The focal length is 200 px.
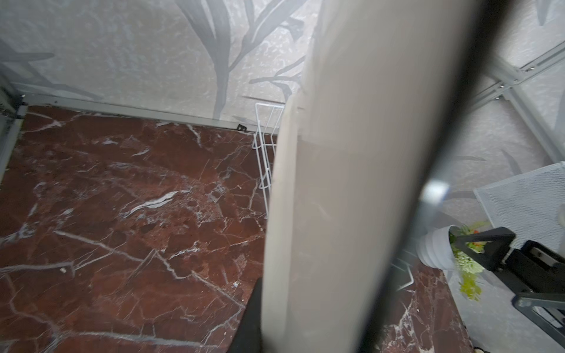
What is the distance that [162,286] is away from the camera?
1.185 ft

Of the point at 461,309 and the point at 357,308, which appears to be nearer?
the point at 357,308

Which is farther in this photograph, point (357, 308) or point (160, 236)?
point (160, 236)

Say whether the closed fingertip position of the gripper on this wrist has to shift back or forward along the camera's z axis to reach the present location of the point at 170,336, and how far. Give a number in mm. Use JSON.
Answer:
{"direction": "back", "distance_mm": 30}

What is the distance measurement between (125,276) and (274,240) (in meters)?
0.419

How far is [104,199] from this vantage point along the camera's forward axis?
37.4cm

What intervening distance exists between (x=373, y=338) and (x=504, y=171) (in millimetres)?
878

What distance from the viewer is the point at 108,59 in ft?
1.220

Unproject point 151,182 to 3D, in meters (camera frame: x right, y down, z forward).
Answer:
(-0.274, 0.014, 0.417)

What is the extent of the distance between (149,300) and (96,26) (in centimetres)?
43.9

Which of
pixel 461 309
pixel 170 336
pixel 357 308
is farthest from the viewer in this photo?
pixel 461 309

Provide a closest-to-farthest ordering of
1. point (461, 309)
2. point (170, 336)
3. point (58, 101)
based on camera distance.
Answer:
point (170, 336)
point (58, 101)
point (461, 309)

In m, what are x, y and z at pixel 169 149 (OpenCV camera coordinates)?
(-0.261, -0.056, 0.459)

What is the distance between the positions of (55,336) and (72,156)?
0.278m

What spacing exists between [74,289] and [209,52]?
0.449 metres

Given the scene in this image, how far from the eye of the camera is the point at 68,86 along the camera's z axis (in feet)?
1.321

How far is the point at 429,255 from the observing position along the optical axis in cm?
64.3

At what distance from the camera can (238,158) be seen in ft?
1.730

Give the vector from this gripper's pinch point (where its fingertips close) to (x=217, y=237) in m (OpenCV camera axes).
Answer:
(-0.138, 0.075, 0.337)

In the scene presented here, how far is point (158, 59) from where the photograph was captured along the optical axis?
0.389m

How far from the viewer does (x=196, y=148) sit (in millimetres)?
488

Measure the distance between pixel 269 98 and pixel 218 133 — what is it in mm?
163

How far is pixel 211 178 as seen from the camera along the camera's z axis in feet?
1.558

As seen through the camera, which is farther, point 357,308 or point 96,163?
point 96,163

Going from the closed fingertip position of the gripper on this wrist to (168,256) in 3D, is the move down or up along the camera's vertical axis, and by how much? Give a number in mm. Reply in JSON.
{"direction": "down", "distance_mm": 94}

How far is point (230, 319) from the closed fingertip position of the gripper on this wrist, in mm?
373

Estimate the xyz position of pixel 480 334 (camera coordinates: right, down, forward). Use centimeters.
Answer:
(66.6, 49.9, 66.4)
